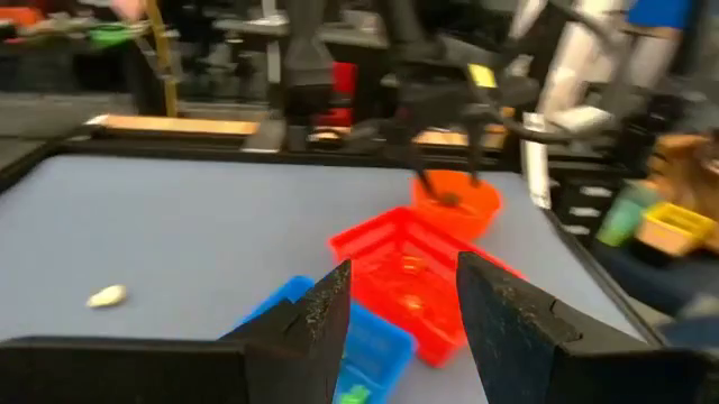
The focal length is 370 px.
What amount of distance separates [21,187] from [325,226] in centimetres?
39.3

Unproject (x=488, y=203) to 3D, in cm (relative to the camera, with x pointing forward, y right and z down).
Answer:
(48.7, 16.8, -0.3)

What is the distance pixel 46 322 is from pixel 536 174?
0.611 m

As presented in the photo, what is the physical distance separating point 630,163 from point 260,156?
25.70 inches

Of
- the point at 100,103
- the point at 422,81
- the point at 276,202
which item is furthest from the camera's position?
the point at 100,103

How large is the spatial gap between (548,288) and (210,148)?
20.42 inches

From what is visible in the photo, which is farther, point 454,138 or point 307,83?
point 454,138

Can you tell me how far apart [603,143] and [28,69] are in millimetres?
3062

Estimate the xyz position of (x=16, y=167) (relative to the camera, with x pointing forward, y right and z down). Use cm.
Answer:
(47.9, -46.1, -5.1)

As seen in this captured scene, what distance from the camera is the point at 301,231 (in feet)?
1.453

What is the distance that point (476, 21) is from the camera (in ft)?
0.998

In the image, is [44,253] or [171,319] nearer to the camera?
[171,319]

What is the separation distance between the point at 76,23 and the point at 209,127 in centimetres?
156.8

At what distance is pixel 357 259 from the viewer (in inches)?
15.05

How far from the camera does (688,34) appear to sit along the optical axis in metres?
0.559

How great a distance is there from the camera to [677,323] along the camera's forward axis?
57.5 centimetres

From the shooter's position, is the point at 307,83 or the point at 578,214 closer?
the point at 307,83

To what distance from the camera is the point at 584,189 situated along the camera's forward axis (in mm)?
646

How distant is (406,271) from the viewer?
1.307ft

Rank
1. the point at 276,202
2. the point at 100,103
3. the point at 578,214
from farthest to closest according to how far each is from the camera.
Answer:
the point at 100,103 → the point at 578,214 → the point at 276,202

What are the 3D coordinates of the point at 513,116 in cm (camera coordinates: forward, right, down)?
(57.9, 24.2, -14.4)

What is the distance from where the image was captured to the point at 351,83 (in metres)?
0.879

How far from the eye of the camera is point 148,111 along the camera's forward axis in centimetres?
181.6
